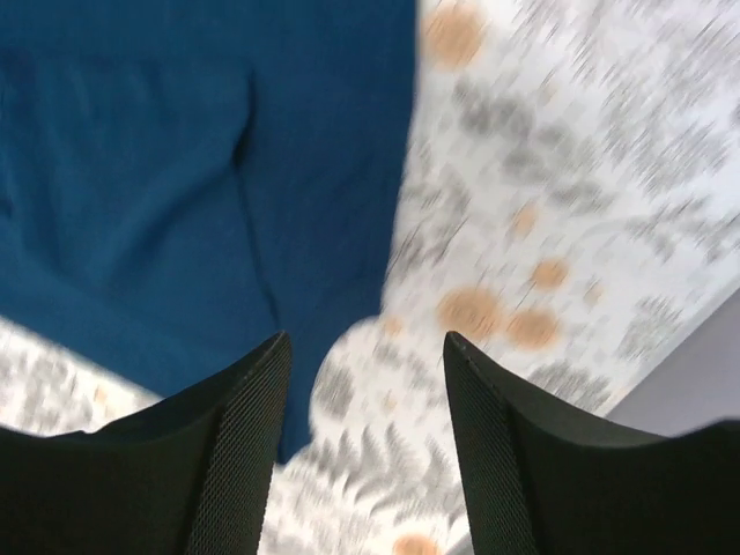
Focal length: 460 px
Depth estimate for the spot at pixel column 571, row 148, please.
0.241 meters

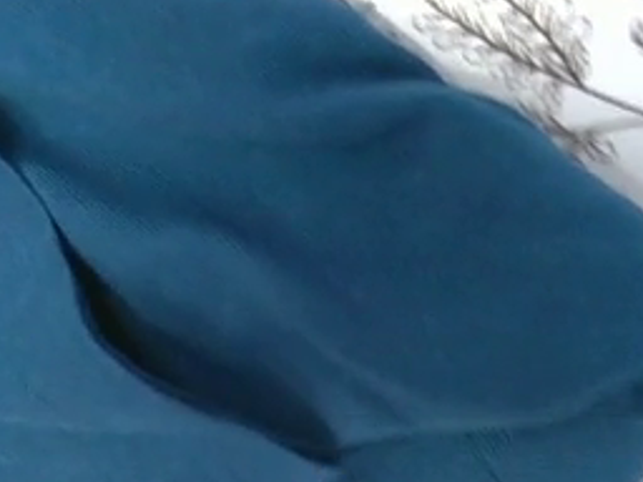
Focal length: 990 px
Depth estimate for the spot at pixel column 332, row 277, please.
0.144 meters

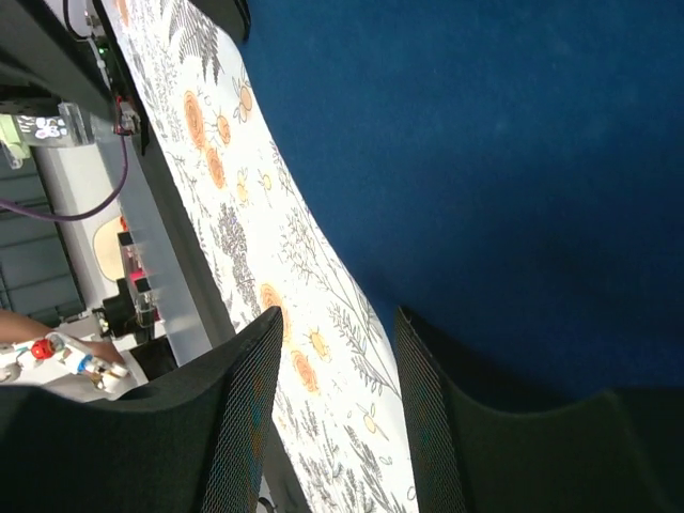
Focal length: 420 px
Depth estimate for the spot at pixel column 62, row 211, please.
2.180 meters

